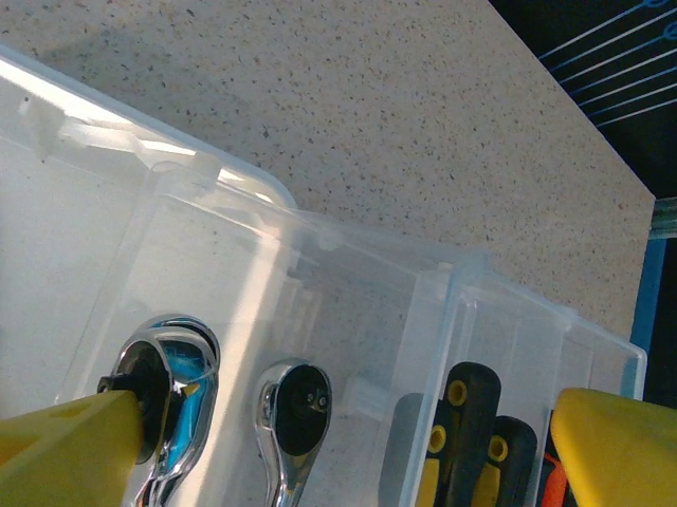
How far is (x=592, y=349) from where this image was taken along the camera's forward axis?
1.304 feet

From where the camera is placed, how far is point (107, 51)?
0.193 metres

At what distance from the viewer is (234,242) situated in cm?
21.9

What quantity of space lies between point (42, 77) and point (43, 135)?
6.4 cm

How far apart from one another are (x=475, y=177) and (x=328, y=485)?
0.239 metres

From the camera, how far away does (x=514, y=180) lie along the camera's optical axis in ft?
1.136

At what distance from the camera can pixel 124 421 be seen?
3.44 inches

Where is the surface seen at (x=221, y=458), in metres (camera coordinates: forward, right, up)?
(0.210, -0.061, -0.103)

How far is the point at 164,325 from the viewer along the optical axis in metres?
0.120

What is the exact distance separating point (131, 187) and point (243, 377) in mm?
110

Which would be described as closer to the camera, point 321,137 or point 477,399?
point 477,399

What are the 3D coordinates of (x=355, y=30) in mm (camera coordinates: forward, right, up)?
(269, 10, 149)

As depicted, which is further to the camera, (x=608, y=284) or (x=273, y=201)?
(x=608, y=284)

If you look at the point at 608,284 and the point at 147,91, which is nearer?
the point at 147,91

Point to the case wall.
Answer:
(423, 318)

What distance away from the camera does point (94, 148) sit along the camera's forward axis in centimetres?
18.3

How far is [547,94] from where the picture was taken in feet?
1.243
